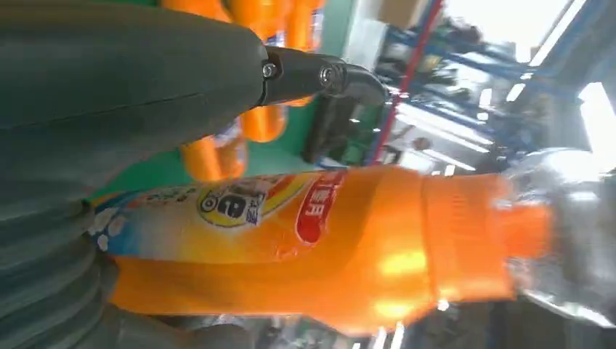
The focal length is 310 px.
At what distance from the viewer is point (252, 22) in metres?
0.35

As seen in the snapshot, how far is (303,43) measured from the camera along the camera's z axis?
0.46 meters

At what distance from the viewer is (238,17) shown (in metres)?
0.35
